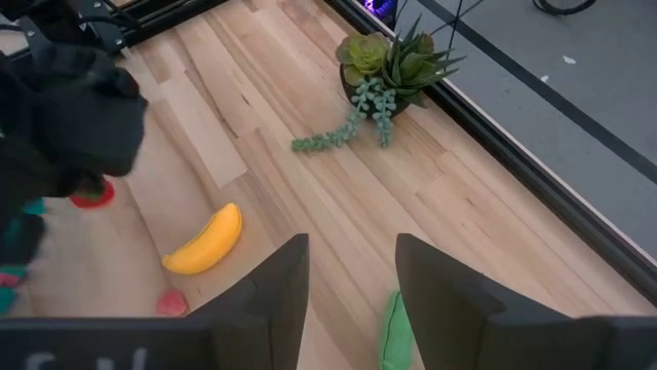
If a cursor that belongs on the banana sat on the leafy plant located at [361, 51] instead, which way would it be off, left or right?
right
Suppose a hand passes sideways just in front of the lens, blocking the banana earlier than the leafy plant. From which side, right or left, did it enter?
left
